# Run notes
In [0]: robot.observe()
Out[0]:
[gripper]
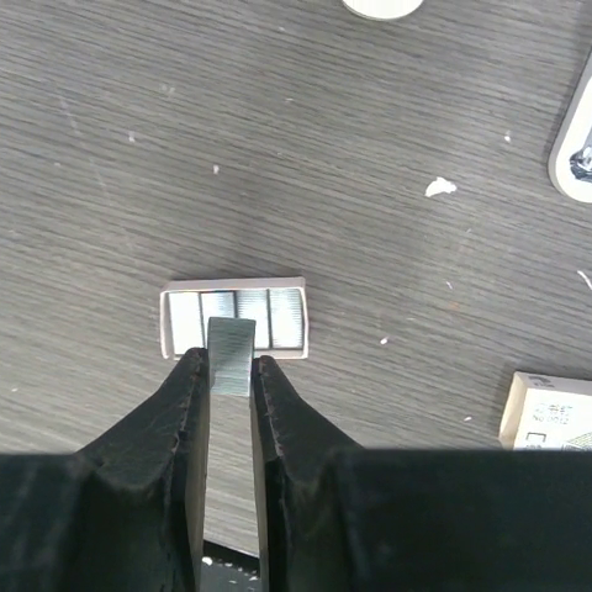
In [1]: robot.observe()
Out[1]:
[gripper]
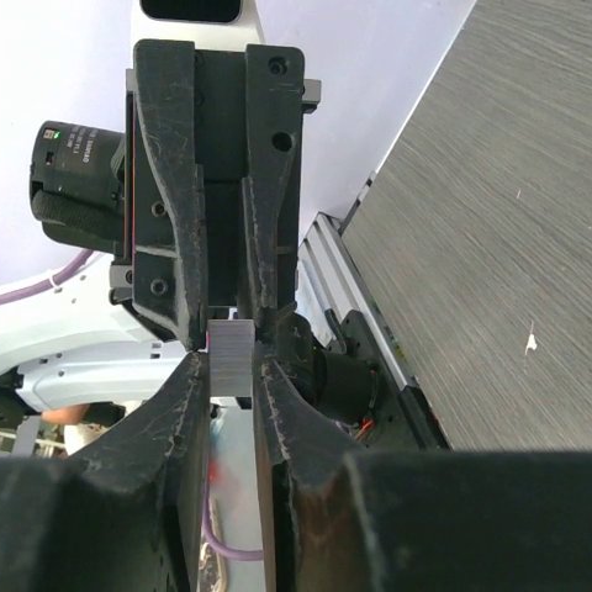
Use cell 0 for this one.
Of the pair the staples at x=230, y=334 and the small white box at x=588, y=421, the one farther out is the small white box.
